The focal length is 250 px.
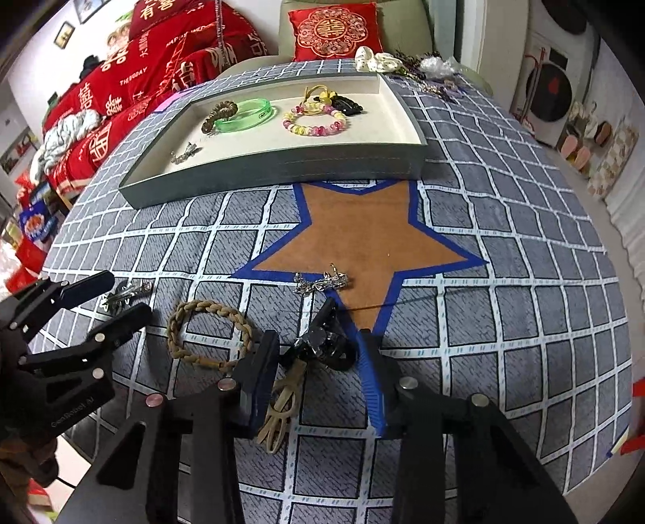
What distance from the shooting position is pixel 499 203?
0.532 ft

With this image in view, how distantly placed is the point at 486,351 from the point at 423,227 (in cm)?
9.3

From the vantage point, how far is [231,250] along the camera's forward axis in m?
0.17

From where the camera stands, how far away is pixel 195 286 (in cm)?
15.5

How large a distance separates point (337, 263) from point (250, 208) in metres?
0.08

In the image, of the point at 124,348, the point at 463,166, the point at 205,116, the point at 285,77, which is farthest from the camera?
the point at 285,77

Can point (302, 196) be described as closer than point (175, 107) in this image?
Yes

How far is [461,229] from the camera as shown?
0.506 feet

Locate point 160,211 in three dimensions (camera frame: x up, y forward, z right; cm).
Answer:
(6.3, 20.3, -15.2)

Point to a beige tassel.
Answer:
(288, 395)

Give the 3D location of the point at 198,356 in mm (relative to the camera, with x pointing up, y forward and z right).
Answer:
(-48, 129, -69)

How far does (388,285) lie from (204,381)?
12.2 centimetres

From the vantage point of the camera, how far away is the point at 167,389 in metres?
0.12

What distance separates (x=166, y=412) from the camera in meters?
0.06

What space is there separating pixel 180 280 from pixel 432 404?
16.8 centimetres

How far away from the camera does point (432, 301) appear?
0.13 meters

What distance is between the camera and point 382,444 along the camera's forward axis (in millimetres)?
101

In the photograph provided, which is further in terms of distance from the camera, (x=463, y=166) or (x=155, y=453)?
(x=463, y=166)

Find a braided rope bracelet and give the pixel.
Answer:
[210,335]
